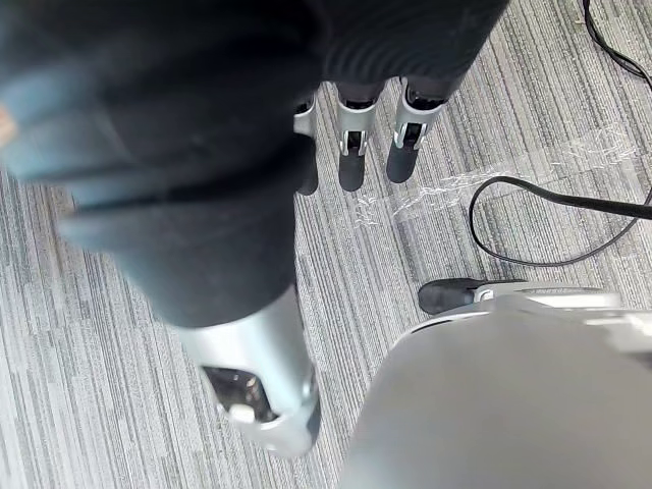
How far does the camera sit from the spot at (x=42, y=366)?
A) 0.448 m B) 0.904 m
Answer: B
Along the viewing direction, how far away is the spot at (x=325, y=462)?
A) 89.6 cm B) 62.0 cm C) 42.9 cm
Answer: B
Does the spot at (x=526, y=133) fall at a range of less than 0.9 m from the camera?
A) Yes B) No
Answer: A
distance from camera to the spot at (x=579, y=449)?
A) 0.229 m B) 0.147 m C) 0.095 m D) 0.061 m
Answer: C
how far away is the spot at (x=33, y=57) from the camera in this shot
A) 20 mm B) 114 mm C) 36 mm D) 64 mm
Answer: C
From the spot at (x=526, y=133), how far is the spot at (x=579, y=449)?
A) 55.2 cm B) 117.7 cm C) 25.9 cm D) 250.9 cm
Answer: A
